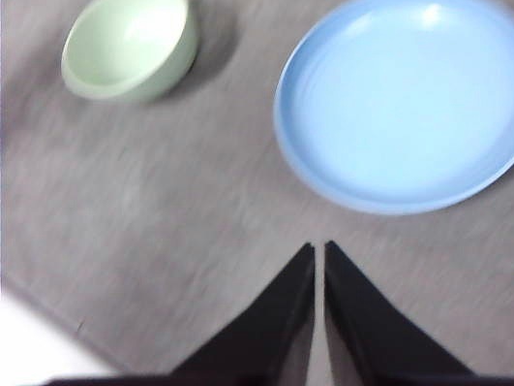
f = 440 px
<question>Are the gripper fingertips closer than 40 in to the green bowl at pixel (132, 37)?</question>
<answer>Yes.</answer>
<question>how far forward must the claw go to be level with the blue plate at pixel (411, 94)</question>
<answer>9.4 in.</answer>
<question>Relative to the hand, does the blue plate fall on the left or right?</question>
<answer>Right.</answer>
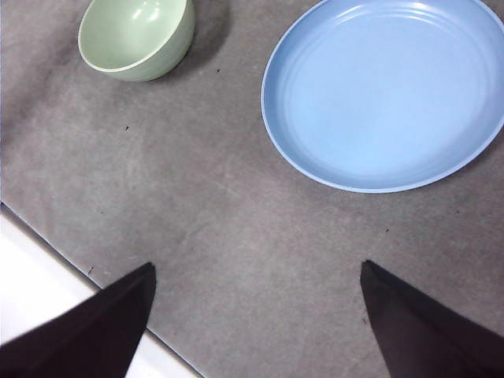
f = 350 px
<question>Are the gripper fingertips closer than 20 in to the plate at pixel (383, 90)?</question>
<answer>Yes.</answer>
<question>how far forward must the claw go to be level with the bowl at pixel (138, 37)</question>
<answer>14.8 in.</answer>
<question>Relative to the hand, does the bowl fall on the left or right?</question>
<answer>Left.</answer>
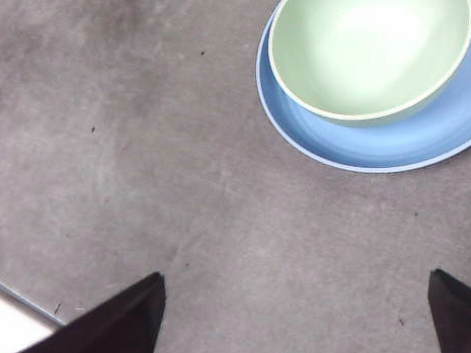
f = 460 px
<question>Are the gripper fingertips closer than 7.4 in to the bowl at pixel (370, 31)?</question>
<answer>No.</answer>
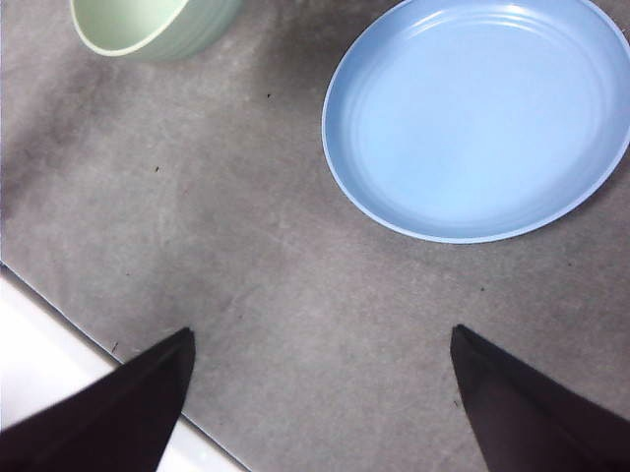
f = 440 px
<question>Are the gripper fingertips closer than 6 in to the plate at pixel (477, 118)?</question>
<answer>No.</answer>
